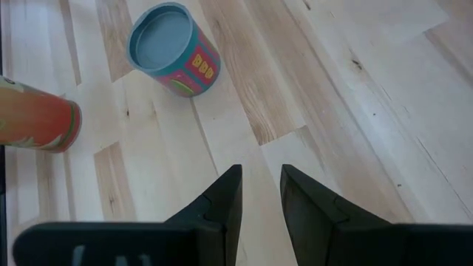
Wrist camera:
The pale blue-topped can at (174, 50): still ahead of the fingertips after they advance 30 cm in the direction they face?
No
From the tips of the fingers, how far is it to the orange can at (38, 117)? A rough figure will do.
It's 25 cm.
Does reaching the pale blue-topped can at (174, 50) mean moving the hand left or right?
Left!
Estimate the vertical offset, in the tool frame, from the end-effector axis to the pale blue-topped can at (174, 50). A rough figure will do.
Go 5 cm up.
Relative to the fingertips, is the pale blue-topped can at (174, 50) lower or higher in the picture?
In the picture, the pale blue-topped can at (174, 50) appears higher than the fingertips.
